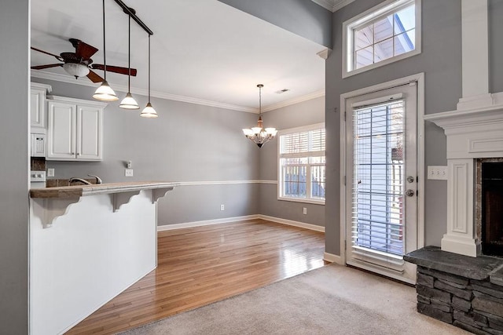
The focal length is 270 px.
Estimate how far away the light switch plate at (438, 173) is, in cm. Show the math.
Edges: (426, 172), (447, 172)
Physical span ≈ 19.1 cm
Span in pixels = 447 - 426 = 21 px
Distance from the camera = focal length * physical span / span in pixels = 270 * 19.1 / 21 = 245.6 cm
